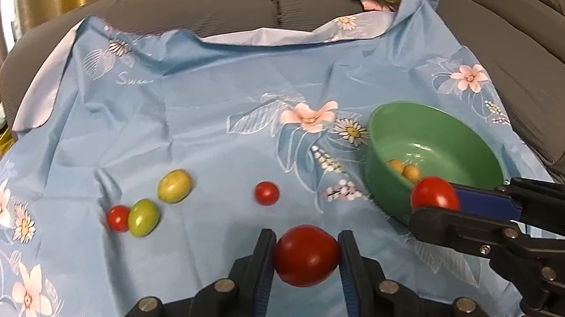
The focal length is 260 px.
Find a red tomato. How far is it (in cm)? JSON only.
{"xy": [305, 253], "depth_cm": 10.2}
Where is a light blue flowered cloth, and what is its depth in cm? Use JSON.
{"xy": [118, 109], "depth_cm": 36.2}
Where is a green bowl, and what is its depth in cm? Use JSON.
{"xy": [408, 132], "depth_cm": 38.3}
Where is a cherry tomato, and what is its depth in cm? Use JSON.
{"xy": [118, 213], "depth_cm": 22.7}
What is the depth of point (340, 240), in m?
0.111
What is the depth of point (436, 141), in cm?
38.4
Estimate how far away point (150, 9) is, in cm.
39.9
